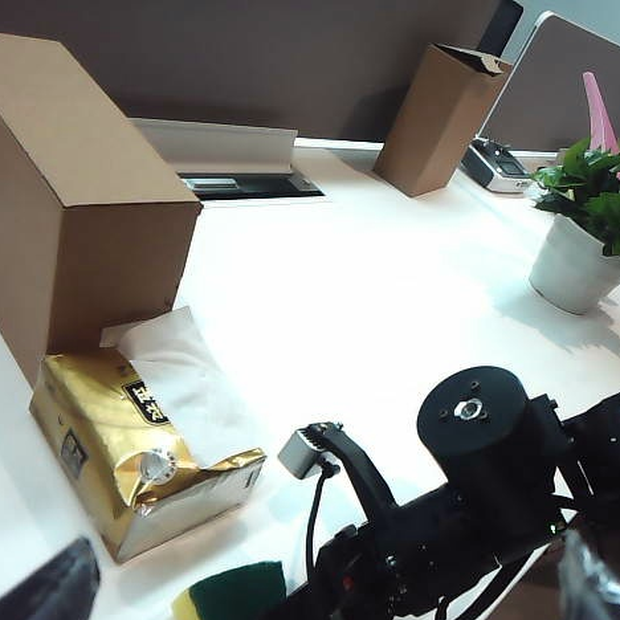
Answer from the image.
[request] Considering only the image's vertical axis, to reach the tissue pack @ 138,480, which way does the sponge need to move?
[reply] Up.
[request] Does a move to the right take the gripper away from the tissue pack?
[reply] Yes.
[request] Determine if the box @ 76,219 sits right or left of the sponge in the picture.
[reply] Left.
